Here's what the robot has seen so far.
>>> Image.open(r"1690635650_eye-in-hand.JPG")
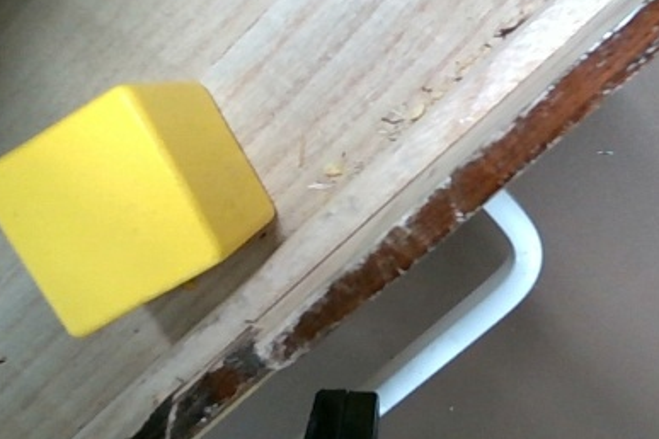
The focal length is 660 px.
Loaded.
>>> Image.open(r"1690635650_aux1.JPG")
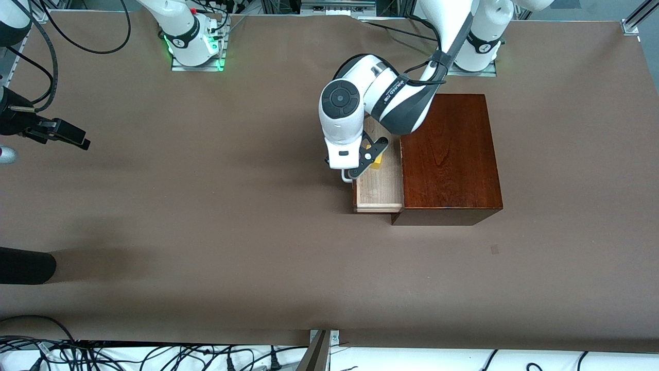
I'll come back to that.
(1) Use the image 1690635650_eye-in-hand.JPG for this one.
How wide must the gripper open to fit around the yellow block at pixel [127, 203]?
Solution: Around 2.6 inches.
